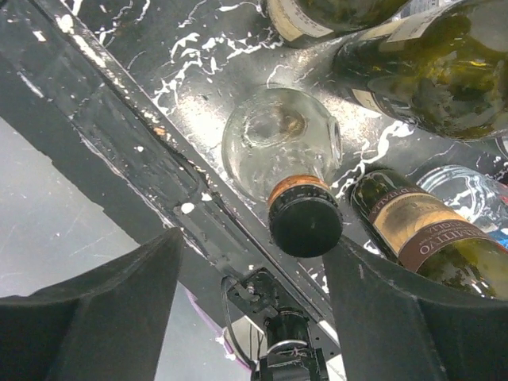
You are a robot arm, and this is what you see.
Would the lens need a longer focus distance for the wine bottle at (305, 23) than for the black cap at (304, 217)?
yes
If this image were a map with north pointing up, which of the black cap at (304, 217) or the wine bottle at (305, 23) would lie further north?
the wine bottle
